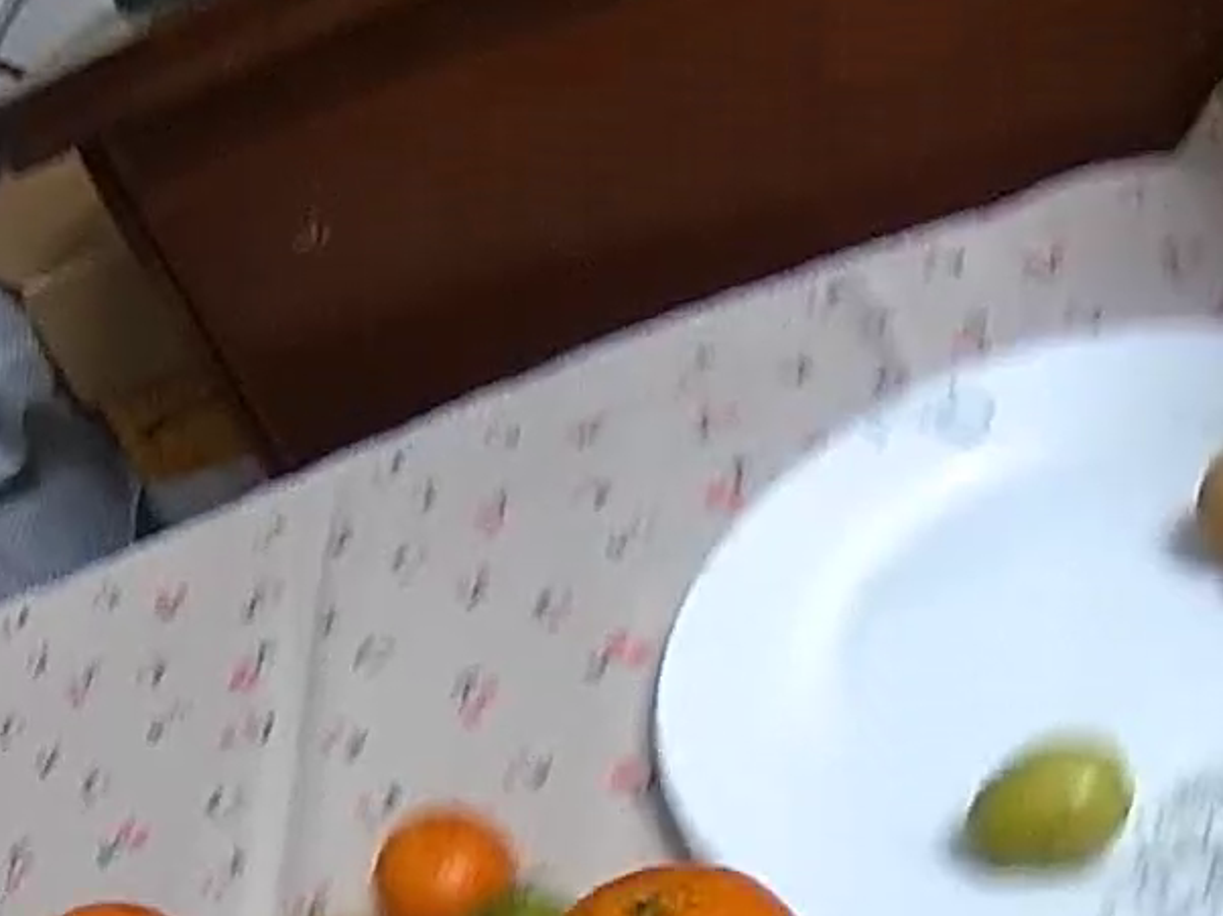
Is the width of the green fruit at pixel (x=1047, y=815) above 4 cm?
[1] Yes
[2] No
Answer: 2
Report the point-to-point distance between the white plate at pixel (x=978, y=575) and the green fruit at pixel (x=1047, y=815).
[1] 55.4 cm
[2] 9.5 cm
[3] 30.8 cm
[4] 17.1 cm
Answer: 2
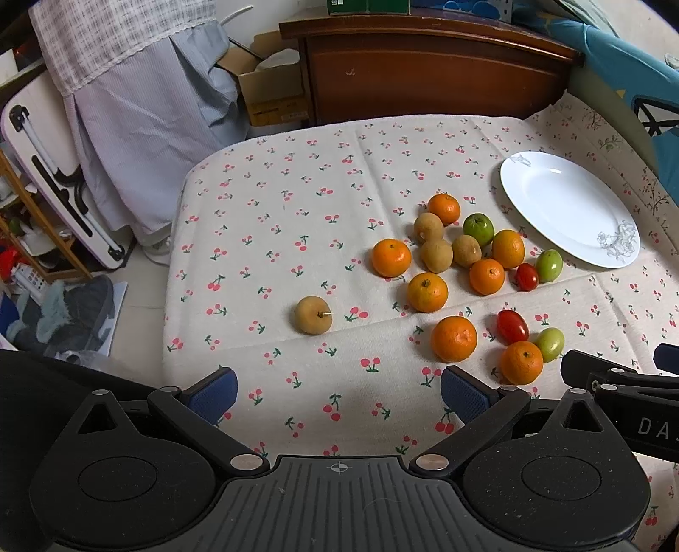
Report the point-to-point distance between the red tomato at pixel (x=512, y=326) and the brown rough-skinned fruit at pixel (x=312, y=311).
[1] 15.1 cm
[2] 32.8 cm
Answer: 1
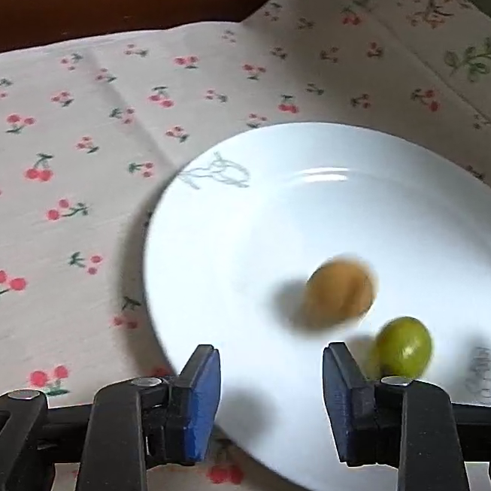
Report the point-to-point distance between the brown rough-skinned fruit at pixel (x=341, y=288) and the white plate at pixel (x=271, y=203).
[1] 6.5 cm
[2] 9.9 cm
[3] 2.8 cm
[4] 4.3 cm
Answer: 1
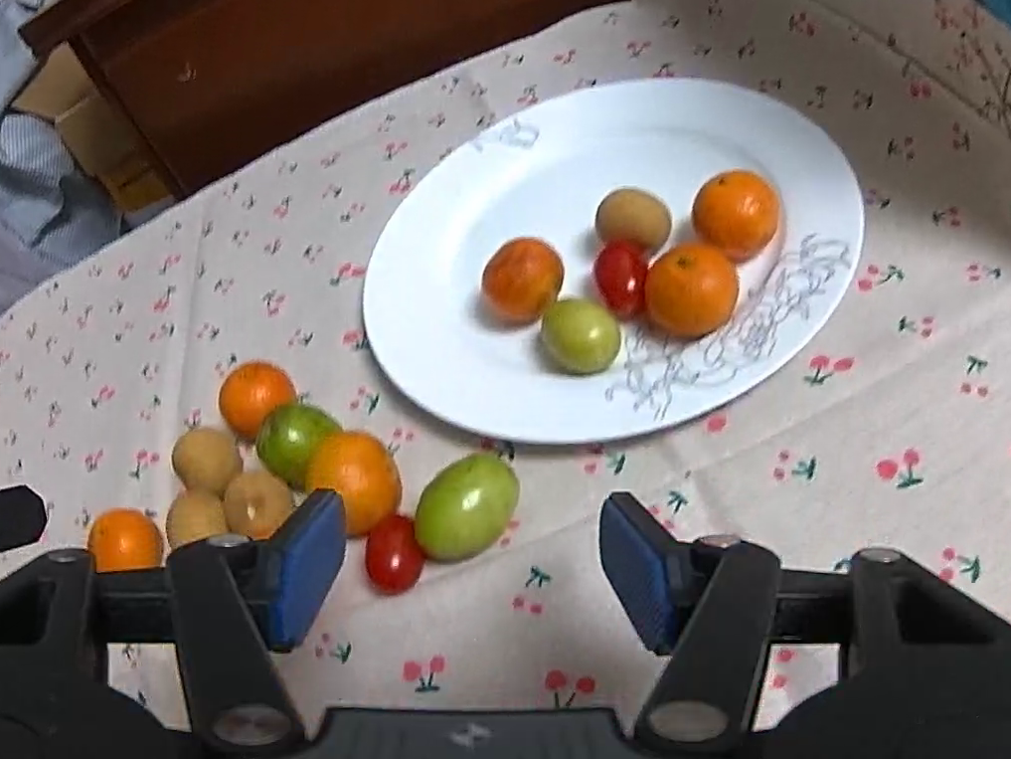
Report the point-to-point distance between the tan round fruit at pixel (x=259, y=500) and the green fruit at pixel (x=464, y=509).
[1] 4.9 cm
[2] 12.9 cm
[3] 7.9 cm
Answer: 3
